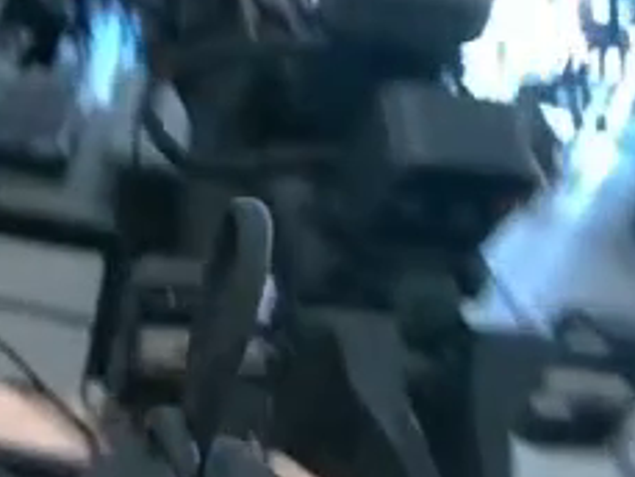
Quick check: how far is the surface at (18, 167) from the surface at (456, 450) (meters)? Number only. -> 0.94
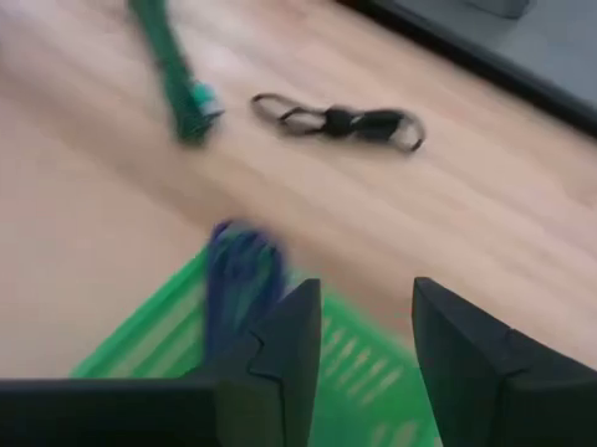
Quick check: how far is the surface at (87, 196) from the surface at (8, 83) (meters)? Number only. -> 0.10
